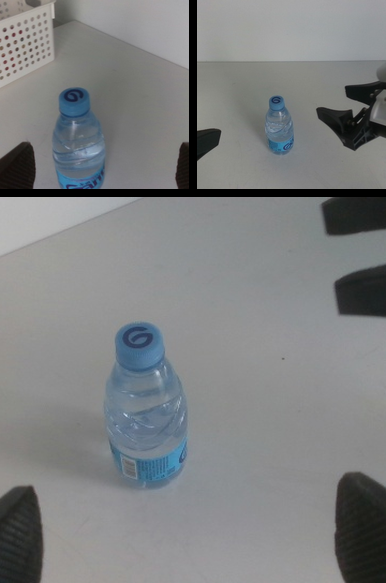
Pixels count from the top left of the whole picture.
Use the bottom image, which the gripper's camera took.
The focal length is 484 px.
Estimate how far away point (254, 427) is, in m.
0.463
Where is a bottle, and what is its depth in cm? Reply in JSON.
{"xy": [146, 412], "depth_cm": 33.8}
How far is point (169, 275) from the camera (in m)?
0.603
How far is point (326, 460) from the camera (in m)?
0.441
